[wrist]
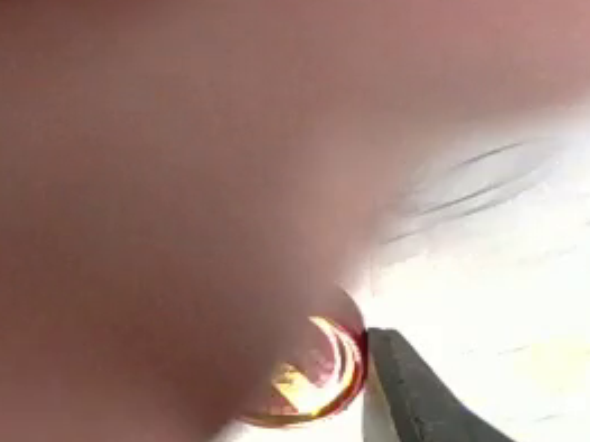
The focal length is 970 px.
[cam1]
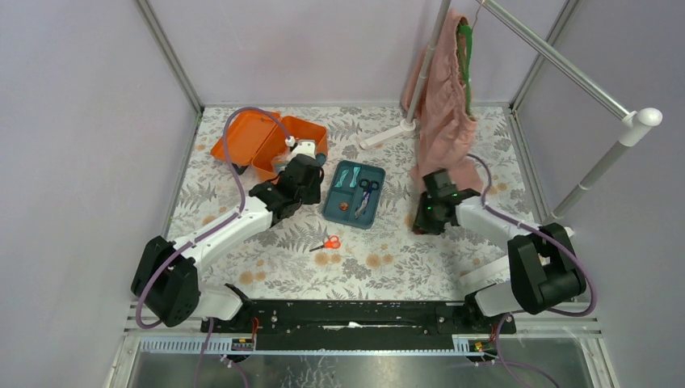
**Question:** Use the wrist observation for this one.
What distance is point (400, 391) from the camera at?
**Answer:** 4.4 inches

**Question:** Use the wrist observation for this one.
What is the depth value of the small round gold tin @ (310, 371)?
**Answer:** 6.0 inches

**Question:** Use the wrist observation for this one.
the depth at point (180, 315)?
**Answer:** 6.1 inches

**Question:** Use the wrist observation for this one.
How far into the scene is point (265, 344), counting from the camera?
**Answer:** 6.1 inches

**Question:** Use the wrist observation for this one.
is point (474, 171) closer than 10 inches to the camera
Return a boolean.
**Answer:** true

